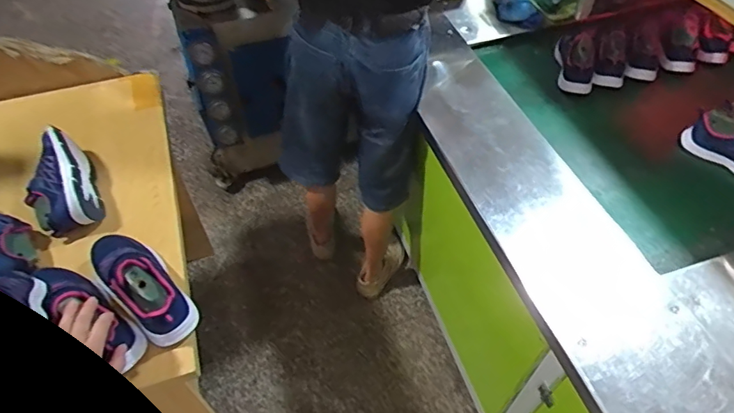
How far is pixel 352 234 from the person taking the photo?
5.637ft

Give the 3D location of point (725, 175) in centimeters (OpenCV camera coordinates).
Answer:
(78.6, -6.8, 107.3)

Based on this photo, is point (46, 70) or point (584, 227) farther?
point (46, 70)

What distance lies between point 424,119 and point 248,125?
0.703 meters

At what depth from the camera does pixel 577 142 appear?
46.09 inches

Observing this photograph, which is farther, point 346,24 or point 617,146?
point 617,146

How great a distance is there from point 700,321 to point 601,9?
1.044 meters

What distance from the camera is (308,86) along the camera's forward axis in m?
1.117

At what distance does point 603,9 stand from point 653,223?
0.822 metres

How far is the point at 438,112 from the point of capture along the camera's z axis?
131.9 cm

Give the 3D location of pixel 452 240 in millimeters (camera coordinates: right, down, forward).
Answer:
(325, 130, 1861)

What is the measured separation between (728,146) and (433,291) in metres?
1.086

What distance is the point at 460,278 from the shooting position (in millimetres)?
1886

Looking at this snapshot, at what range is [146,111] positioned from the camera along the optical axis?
43.62 inches

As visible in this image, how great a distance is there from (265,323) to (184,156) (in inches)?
33.01

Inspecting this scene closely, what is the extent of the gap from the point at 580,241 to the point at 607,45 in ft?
2.026

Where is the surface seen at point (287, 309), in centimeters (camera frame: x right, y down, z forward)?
(-26.0, 33.5, 159.7)

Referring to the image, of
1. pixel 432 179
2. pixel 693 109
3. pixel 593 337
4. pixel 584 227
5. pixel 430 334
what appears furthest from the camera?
pixel 432 179

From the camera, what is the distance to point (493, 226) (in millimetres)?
949

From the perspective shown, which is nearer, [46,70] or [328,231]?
[46,70]

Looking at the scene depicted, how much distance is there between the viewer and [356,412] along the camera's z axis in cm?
140.4

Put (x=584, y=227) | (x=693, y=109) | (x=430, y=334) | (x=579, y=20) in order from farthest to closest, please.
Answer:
(x=430, y=334) → (x=579, y=20) → (x=693, y=109) → (x=584, y=227)

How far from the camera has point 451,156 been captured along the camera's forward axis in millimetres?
1157
